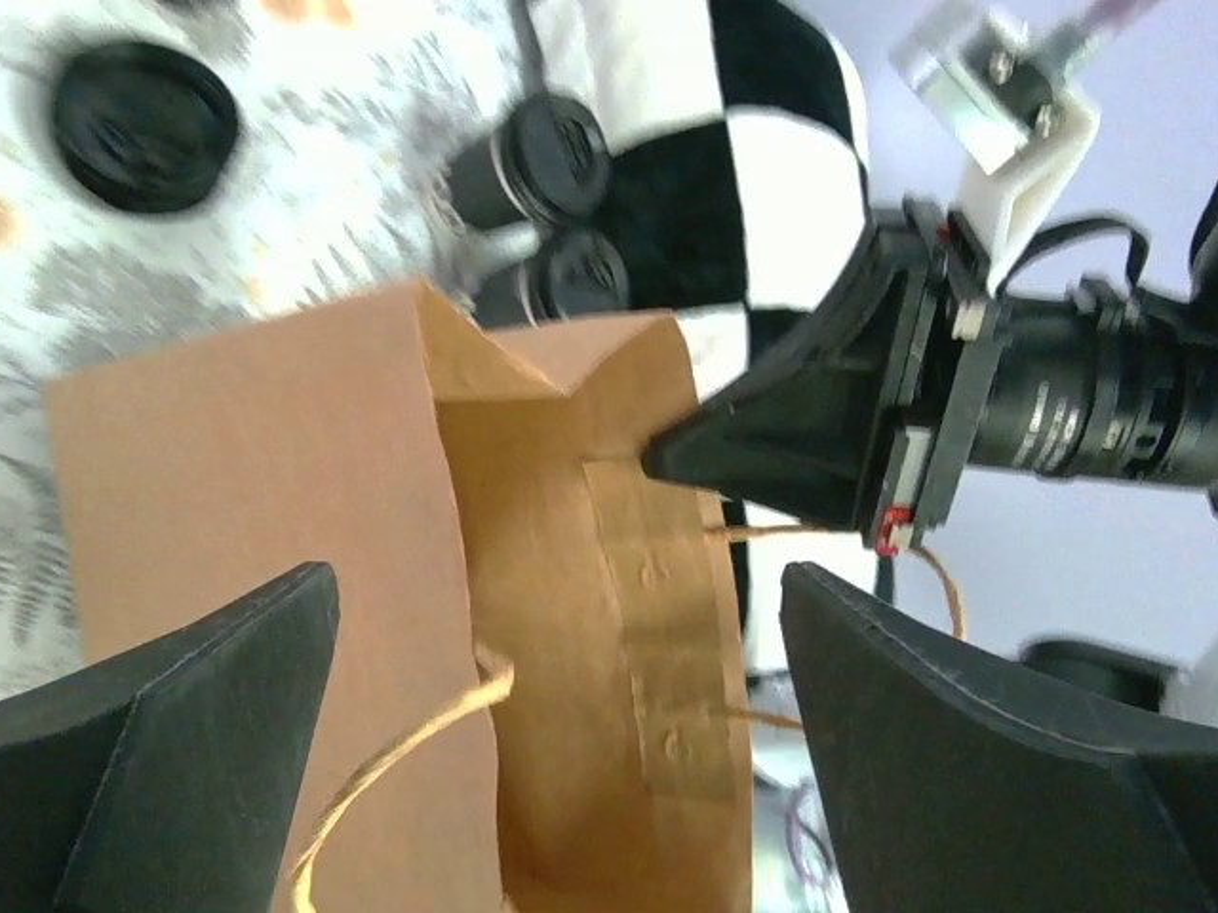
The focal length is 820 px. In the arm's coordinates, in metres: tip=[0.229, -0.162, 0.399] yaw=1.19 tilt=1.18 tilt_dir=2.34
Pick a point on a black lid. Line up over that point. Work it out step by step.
Black lid: at (147, 115)
Spot straight below the gripper: (46, 573)
Gap right in the picture ≈ 0.021 m
Gap up in the picture ≈ 0.249 m
Picture right, in the arm's axes = (cos(yaw), sin(yaw)) = (cos(1.19), sin(1.19)) = (0.372, 0.928)
Picture up, in the arm's axes = (-sin(yaw), cos(yaw)) = (-0.928, 0.372)
Move = gap right × picture right + gap up × picture up = 0.021 × (0.372, 0.928) + 0.249 × (-0.928, 0.372) = (-0.223, 0.112) m
New position = tip + move = (0.229, -0.162) + (-0.223, 0.112) = (0.006, -0.050) m
Length of the move = √((-0.223)² + 0.112²) = 0.250 m
Lined up to begin with (within 0.02 m)? 0.250 ≥ 0.02, so no
